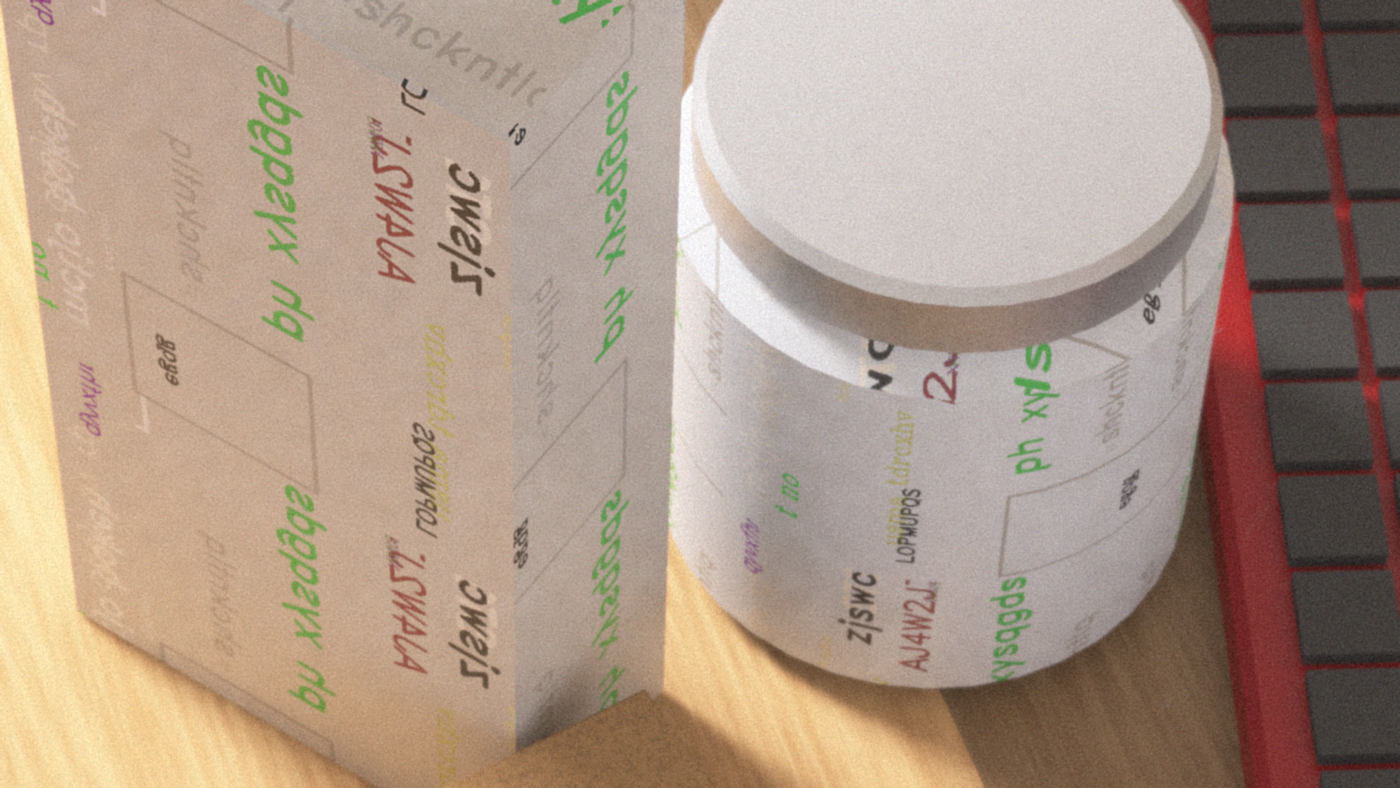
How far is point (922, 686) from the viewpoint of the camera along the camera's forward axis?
2.705ft

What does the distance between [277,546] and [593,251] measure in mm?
94

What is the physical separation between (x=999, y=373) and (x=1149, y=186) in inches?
1.39

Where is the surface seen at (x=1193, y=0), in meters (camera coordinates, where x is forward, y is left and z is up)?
(0.906, -0.086, 0.069)

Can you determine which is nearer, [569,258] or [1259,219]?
[569,258]

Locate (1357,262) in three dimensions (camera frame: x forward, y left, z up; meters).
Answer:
(0.871, -0.111, 0.022)

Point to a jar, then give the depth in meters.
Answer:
(942, 323), 0.756 meters

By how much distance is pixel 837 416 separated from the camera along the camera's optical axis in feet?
2.54

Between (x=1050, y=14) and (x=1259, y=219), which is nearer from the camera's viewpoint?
(x=1050, y=14)

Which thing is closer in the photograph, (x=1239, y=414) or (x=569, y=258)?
(x=569, y=258)

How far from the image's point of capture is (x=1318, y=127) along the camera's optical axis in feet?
2.90

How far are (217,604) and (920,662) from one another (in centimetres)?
11.1

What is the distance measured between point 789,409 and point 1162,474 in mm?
67

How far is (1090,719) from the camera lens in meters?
0.83

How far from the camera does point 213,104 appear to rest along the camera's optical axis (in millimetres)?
706

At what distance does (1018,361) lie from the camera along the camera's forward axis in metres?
0.77

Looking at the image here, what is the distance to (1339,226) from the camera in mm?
876

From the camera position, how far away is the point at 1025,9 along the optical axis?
0.79 meters
